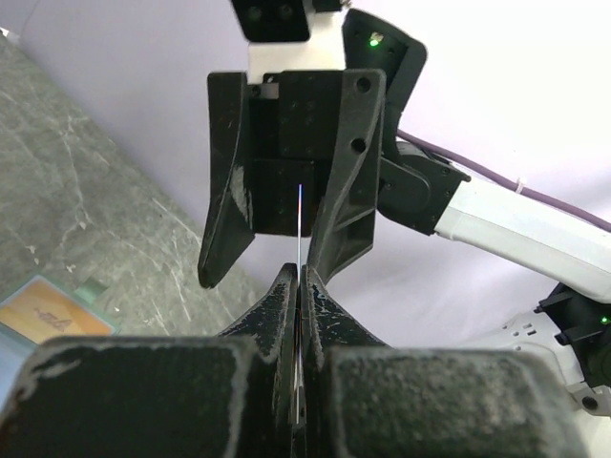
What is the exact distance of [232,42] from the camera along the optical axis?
1.949 feet

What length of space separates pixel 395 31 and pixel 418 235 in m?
0.44

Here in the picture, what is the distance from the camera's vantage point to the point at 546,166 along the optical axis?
0.58 metres

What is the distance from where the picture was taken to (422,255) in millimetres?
662

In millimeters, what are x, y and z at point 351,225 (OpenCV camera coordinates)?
(27, -3, 218)

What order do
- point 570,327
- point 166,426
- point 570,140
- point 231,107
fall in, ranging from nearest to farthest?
point 166,426
point 231,107
point 570,327
point 570,140

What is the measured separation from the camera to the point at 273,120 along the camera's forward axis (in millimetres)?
210

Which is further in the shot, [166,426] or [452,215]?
[452,215]

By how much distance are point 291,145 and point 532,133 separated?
1.689 ft

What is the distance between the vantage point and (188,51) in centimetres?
60.8

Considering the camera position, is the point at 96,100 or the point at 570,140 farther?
the point at 96,100

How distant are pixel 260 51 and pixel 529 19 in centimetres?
49.5

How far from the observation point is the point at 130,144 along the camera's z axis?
2.219 ft

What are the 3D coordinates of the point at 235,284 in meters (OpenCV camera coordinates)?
(-0.115, 0.089, 0.622)

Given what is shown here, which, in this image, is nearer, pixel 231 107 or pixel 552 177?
pixel 231 107

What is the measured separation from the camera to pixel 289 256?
69.6 centimetres

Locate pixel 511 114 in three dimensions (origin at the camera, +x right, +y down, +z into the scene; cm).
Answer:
(31.3, -17.6, 56.0)

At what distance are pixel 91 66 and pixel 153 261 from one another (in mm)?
390

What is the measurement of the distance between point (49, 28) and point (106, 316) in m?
0.55

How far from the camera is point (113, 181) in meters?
0.56

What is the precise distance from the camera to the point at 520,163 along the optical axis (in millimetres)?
582

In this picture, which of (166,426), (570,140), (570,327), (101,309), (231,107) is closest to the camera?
(166,426)

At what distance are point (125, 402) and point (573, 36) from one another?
2.237 ft
